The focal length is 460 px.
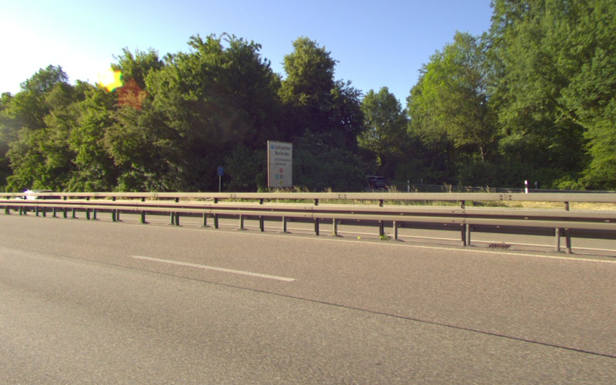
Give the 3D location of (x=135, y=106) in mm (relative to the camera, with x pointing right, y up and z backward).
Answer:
(-14932, 7256, -40329)

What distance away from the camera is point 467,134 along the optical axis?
50.5m

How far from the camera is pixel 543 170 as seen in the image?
133 ft

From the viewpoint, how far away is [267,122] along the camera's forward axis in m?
41.0

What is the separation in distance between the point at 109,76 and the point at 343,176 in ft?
91.5

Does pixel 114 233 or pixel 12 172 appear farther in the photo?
pixel 12 172

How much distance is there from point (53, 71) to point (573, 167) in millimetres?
69894

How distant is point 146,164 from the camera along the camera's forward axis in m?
42.8

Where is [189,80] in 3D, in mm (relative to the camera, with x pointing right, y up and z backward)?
(-10104, 9398, -39603)

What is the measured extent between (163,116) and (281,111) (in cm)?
993

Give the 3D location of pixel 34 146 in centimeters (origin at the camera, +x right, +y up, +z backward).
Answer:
(-3350, 550, -5746)

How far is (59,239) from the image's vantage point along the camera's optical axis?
42.8ft

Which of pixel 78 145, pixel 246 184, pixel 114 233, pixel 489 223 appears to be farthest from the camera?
pixel 78 145

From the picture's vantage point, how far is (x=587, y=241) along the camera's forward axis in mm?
12103

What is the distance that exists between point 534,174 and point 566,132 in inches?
336

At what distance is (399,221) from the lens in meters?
10.4

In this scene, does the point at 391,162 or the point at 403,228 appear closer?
the point at 403,228

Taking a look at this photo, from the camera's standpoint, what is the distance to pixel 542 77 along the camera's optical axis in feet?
130

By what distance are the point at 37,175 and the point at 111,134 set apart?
21528 millimetres

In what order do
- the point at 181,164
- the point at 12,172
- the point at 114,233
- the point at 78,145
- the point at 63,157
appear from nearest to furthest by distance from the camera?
the point at 114,233 < the point at 181,164 < the point at 78,145 < the point at 63,157 < the point at 12,172

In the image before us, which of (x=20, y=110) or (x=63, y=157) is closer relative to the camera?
(x=63, y=157)

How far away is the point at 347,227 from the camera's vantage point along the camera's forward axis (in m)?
13.8

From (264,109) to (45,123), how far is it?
111ft
